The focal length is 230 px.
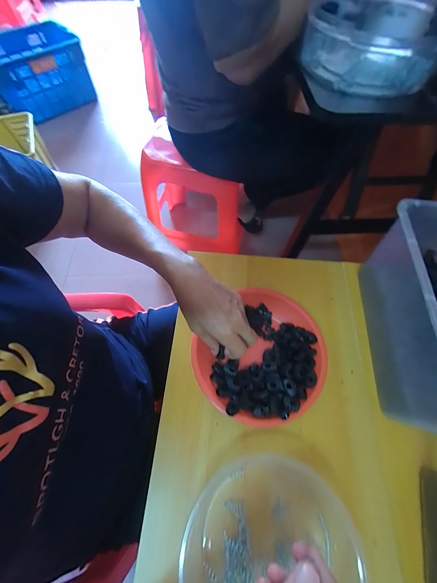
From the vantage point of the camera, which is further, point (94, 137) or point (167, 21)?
point (94, 137)

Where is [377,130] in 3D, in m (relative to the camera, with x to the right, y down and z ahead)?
(0.308, -0.313, 0.437)

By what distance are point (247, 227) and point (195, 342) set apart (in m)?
0.729

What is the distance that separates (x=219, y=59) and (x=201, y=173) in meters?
0.289

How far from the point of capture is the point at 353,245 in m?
0.565

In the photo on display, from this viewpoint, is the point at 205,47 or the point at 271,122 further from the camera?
the point at 271,122

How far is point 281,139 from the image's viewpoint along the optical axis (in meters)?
0.526

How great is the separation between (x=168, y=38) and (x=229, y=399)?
0.646 metres

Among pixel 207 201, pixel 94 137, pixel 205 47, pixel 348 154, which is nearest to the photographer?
pixel 205 47

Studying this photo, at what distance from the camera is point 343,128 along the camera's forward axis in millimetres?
446

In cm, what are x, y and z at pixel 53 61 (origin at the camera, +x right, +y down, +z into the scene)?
(-99.0, -138.3, 135.5)

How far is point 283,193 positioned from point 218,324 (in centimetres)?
63.5

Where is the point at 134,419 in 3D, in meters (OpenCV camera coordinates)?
(-0.134, 0.203, 0.359)

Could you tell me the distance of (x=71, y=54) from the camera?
1.351 m

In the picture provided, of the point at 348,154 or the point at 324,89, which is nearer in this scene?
the point at 324,89

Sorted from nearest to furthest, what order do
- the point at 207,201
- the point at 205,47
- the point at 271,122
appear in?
1. the point at 205,47
2. the point at 271,122
3. the point at 207,201

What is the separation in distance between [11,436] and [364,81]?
561 mm

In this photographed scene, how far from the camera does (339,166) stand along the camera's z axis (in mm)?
586

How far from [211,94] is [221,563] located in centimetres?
73.0

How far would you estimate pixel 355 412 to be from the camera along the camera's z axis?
32.6cm

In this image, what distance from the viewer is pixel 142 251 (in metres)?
0.315

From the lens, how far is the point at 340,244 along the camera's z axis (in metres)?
0.569

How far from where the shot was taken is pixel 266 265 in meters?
0.444
